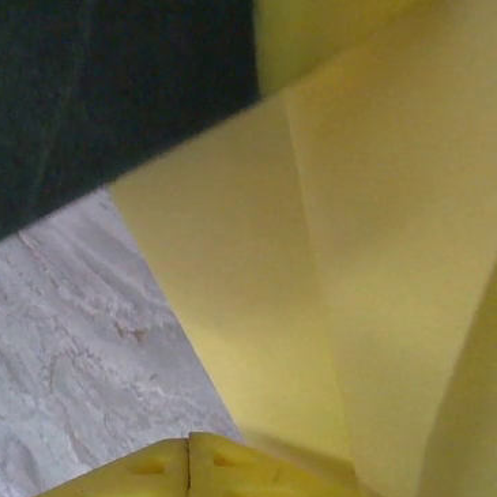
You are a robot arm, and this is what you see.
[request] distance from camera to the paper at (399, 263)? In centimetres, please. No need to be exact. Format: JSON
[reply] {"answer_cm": 9}
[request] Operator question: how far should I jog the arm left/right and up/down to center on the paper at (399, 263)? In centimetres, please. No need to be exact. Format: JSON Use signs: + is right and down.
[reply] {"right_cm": 3, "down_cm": -3}
